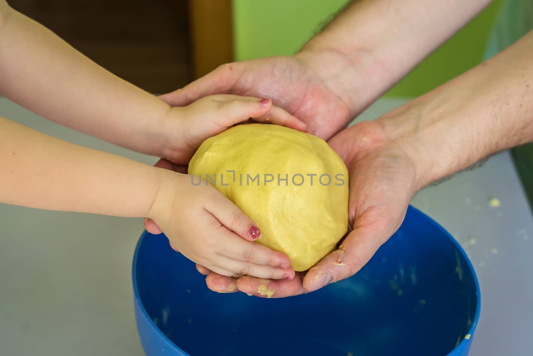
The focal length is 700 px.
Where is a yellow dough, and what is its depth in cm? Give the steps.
Position in the image: (276, 197)
Endpoints: (213, 136), (343, 234)
Apparent span = √((343 - 213)² + (234 - 136)²) = 163 px
True span ≈ 12.5 cm
Distance = focal length · true span / apparent span = 700 · 12.5 / 163 = 53.7 cm
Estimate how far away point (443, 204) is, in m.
0.698
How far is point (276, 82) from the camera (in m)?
0.646
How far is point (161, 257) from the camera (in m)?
0.571
